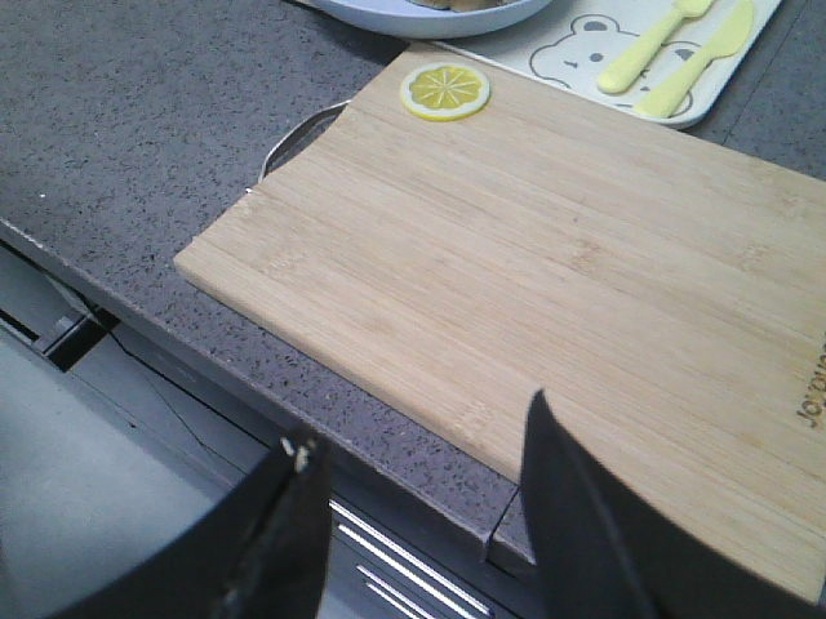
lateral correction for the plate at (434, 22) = right
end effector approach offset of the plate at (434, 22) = 37cm
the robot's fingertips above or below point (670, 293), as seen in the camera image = below
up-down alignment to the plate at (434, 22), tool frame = up 9cm
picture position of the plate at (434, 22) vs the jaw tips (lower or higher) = higher
